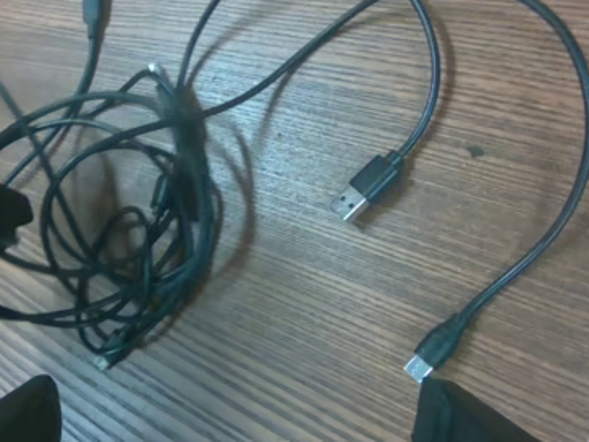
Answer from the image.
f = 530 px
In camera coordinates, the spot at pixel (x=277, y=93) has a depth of 24.8 cm.
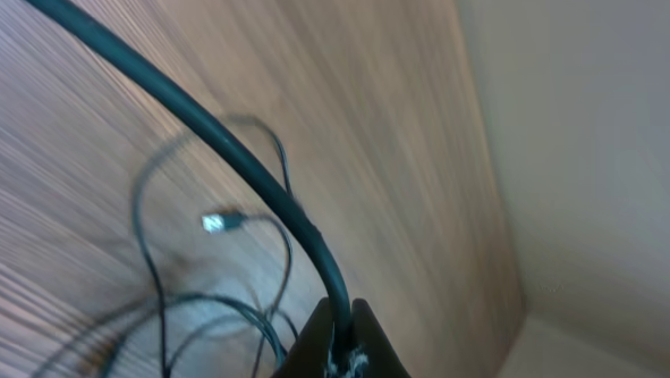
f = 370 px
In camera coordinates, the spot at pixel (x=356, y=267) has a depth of 44.7 cm.
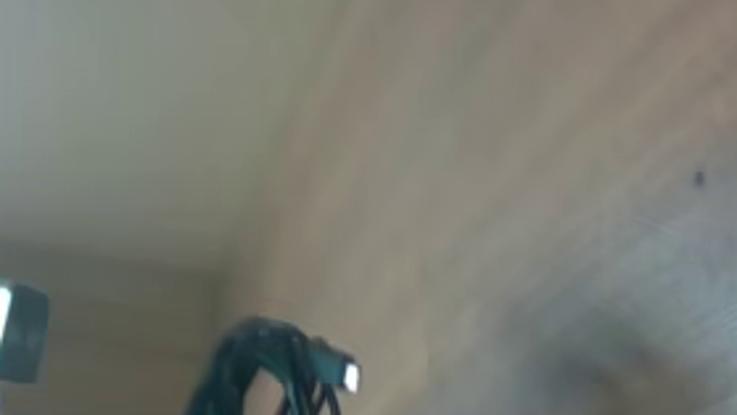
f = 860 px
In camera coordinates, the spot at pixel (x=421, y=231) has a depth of 49.6 cm.
